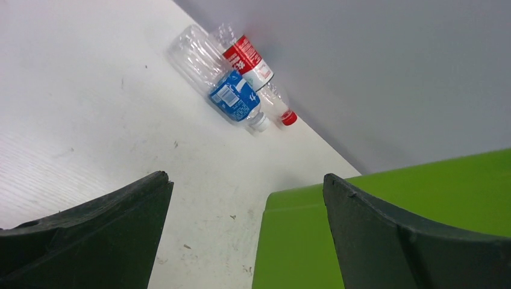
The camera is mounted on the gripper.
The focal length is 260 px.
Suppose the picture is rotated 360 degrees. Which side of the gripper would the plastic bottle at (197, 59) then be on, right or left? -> Left
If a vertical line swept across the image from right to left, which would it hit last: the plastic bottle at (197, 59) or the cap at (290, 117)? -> The plastic bottle
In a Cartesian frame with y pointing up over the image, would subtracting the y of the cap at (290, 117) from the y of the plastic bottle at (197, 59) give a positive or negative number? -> Positive
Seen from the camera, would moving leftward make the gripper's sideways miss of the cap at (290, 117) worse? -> Yes
